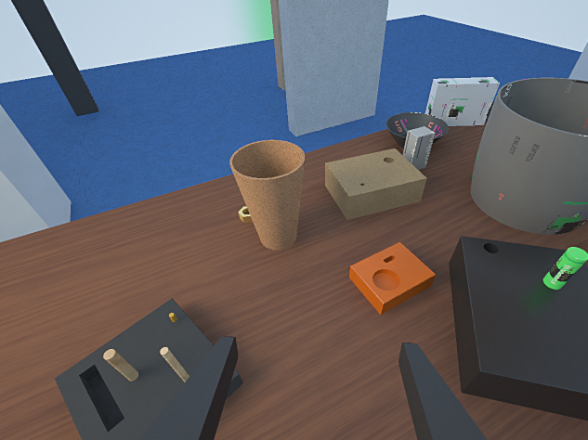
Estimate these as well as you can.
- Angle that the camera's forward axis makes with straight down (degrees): 48
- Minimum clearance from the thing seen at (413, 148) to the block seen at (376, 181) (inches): 0.8
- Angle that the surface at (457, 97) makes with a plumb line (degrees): 0
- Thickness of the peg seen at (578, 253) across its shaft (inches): 0.5
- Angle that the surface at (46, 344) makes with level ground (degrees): 0
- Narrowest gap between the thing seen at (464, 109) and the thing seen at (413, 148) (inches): 4.6
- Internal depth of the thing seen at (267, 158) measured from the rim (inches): 3.9
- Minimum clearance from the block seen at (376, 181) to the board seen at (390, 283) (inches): 2.7
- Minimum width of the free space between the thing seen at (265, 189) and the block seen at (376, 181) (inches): 2.3
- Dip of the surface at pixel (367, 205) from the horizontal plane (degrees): 90
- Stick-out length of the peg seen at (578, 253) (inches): 1.4
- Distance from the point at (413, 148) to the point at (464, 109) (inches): 7.1
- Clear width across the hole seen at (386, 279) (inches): 1.0
